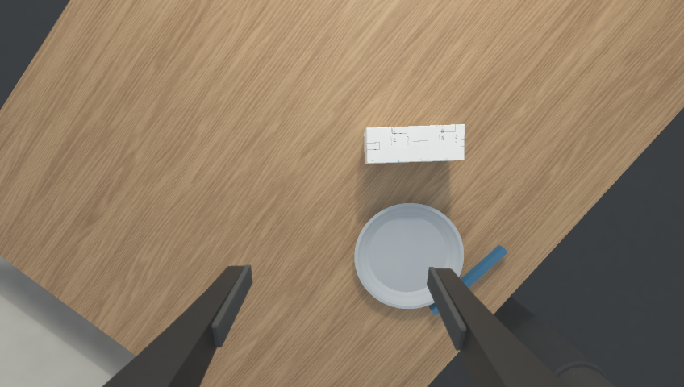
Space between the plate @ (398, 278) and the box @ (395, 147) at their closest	57 millimeters
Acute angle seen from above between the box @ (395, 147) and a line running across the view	2°
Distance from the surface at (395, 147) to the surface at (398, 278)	196 millimeters
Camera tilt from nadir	6°
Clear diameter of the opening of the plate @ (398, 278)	146 millimeters
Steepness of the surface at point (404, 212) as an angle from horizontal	31°
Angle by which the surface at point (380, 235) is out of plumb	90°
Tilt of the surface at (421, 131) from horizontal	1°
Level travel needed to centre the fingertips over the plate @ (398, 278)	126 millimeters
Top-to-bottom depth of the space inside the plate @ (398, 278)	10 millimeters
